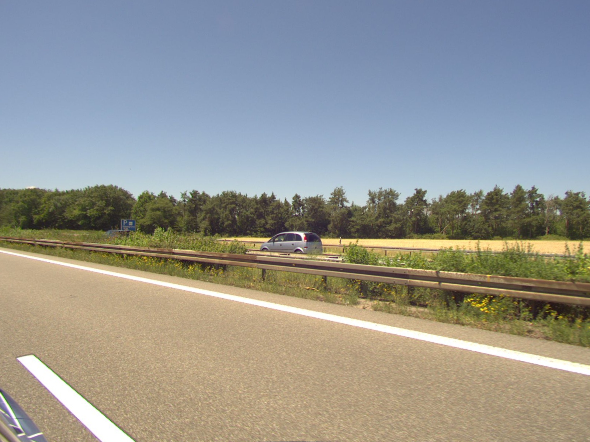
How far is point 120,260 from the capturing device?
47.1 feet

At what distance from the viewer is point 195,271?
11.4 metres

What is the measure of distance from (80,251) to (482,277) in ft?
61.3

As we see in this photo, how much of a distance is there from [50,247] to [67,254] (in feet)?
19.2

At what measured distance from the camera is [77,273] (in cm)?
1170

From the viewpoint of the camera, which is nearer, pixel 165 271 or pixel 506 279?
pixel 506 279

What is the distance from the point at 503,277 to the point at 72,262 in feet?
52.1

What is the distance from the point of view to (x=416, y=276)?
21.1ft

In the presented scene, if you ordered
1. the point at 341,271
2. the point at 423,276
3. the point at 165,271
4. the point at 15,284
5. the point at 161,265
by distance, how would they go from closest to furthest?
the point at 423,276 → the point at 341,271 → the point at 15,284 → the point at 165,271 → the point at 161,265

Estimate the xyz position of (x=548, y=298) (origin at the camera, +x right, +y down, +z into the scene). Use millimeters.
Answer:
(3545, 1051, 5131)

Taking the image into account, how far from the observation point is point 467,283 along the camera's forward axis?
591 centimetres

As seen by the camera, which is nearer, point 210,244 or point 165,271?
point 165,271

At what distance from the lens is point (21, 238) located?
80.6 feet

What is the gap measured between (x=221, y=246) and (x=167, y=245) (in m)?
2.15

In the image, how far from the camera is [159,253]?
490 inches

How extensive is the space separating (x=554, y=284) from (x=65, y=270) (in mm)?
13682

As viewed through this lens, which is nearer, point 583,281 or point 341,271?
point 583,281

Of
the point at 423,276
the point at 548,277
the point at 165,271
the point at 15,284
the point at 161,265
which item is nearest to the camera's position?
the point at 548,277

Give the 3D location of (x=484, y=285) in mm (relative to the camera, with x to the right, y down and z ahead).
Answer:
(2945, 974, 5709)

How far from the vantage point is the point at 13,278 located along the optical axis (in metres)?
10.6

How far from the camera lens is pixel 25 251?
2182 cm

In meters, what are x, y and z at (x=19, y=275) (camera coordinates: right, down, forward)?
(-8.45, 1.62, 11.35)

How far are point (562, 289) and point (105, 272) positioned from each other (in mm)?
11805
